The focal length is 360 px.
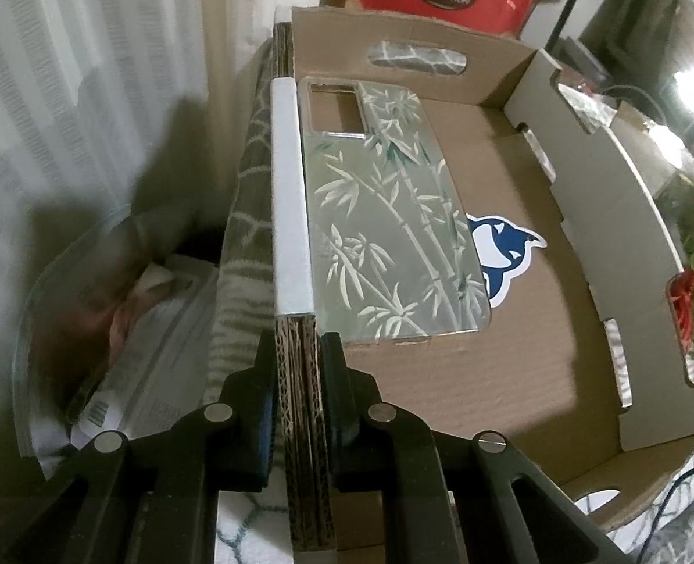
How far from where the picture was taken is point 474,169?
0.195 meters

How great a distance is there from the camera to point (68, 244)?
275mm

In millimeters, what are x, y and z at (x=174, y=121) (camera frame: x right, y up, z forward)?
(-173, 163, 311)

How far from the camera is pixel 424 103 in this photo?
0.215m

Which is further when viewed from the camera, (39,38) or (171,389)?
(171,389)

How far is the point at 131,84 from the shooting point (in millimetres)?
244

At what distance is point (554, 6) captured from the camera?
0.719 meters

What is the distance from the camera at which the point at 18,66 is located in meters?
0.126

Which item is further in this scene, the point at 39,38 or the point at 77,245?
the point at 77,245

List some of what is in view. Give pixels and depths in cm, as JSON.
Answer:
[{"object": "box wall", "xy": [293, 227], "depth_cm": 9.5}]

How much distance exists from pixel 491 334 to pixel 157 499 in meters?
0.143

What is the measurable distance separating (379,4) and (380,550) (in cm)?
66.4

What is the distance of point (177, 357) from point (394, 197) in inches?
13.39

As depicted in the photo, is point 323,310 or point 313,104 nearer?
point 323,310

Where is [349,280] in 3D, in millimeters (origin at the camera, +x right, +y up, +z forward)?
(1, 1, 143)

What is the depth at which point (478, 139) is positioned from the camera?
208 mm

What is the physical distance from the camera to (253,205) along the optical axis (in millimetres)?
167

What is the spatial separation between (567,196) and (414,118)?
0.350 ft
